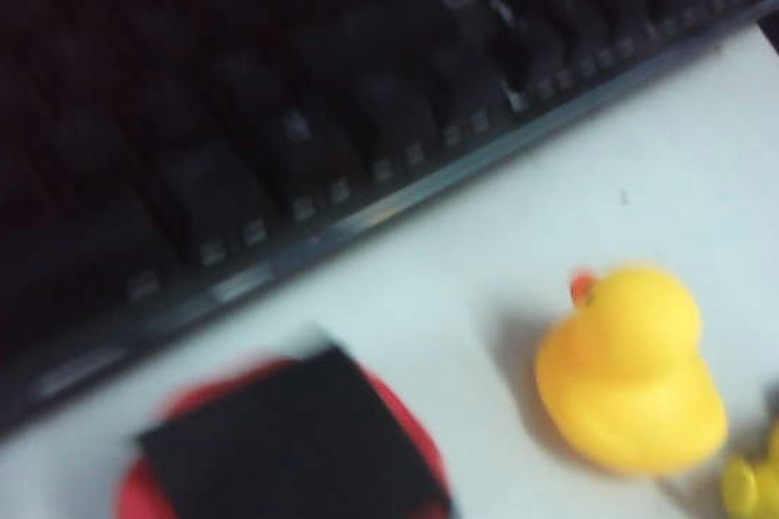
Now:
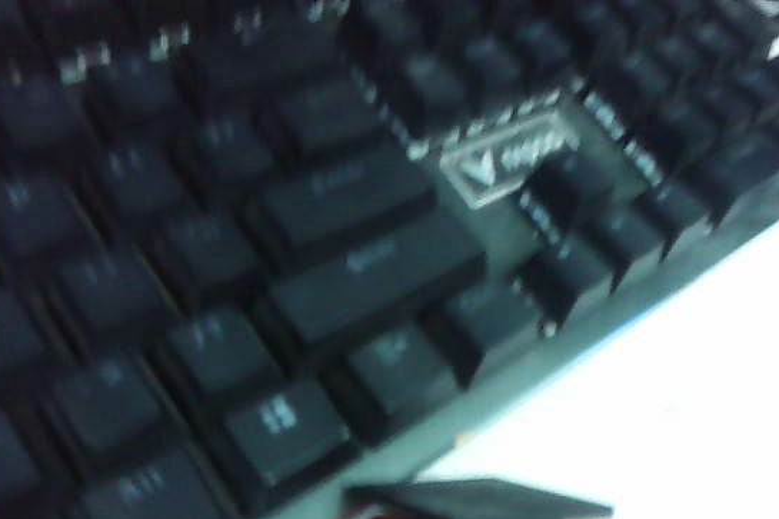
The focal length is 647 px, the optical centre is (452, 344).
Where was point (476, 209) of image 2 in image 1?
[451, 7]
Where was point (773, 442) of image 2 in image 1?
[715, 221]
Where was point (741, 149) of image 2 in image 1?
out of view
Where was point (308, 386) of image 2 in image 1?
[318, 107]
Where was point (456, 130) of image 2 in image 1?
out of view
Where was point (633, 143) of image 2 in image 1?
out of view
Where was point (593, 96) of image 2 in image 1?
out of view
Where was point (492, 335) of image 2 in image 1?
[463, 83]
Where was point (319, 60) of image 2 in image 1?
out of view
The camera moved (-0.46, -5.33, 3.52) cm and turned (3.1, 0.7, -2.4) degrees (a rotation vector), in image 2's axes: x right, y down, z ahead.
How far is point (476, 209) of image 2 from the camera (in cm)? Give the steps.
Same point in image 1: (451, 7)
Lens distortion: small
Corrected for the turn = (451, 7) rotated by (-3.1, -0.7, 2.4) degrees = (456, 50)
Disparity in y = 50 − 209 = -159 px
Pixels from centre = 50 − 344 = -294 px
Depth = (focal length × move down − pixels from centre × move ahead) / disparity = (647 × (-5.33) − (-294) × 3.52) / (-159) = (-3448.51 − (-1034.88)) / (-159) = -2413.63 / (-159) = 15.2 cm
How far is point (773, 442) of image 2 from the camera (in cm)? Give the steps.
Same point in image 1: (715, 221)
Lens distortion: small
Corrected for the turn = (715, 221) rotated by (-3.1, -0.7, 2.4) degrees = (708, 268)
Disparity in y = 268 − 442 = -174 px
Pixels from centre = 268 − 344 = -76 px
Depth = (focal length × move down − pixels from centre × move ahead) / disparity = (647 × (-5.33) − (-76) × 3.52) / (-174) = (-3448.51 − (-267.52)) / (-174) = -3180.99 / (-174) = 18.3 cm
